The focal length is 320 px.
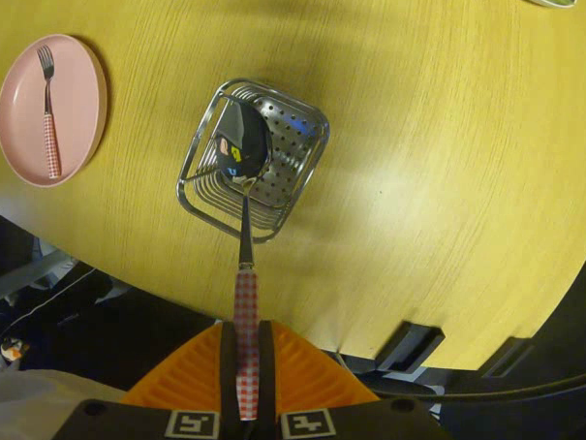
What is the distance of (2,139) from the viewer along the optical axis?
0.28 m

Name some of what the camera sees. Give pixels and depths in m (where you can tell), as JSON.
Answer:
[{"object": "wire cutlery holder", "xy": [290, 154]}, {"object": "round pink plate", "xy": [78, 84], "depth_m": 0.268}, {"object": "checked-handled steel spoon", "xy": [244, 230]}]

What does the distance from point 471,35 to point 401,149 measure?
0.17m

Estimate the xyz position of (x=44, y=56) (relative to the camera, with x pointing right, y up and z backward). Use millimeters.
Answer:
(-299, 230, -248)

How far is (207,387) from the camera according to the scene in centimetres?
8.8

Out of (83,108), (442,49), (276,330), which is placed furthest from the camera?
(83,108)

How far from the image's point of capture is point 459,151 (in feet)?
0.86

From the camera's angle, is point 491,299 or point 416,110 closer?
point 416,110

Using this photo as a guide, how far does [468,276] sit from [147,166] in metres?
0.36

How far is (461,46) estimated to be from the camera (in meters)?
0.23

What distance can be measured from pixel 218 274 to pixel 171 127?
0.599 feet

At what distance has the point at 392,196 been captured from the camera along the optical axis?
28.1cm

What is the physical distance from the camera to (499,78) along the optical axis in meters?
0.24

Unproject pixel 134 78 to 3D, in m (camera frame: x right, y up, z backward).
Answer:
(-0.163, 0.170, -0.272)

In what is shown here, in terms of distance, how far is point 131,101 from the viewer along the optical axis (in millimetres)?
280

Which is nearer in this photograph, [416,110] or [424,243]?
[416,110]

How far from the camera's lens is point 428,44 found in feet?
0.78

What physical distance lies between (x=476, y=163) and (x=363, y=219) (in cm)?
12.9
